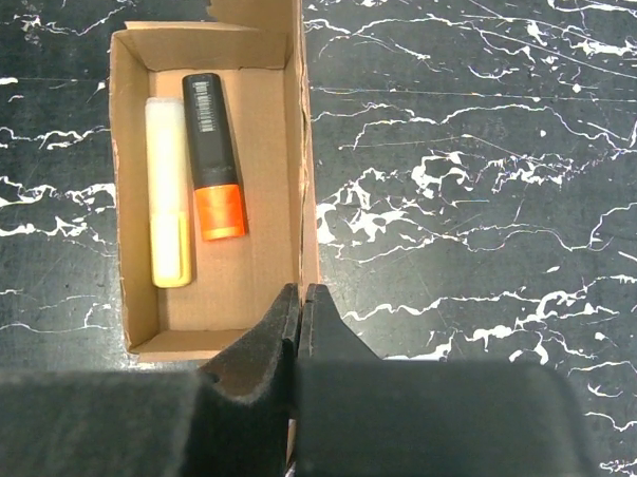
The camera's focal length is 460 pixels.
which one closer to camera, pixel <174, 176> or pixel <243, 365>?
pixel <243, 365>
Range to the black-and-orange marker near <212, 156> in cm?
28.3 cm
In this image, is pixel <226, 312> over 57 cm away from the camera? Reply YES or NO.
NO
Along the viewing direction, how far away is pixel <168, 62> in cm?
29.0 cm
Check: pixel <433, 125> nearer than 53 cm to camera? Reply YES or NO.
YES
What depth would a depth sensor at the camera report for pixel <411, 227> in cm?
32.0 cm
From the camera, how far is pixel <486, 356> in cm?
31.5 cm
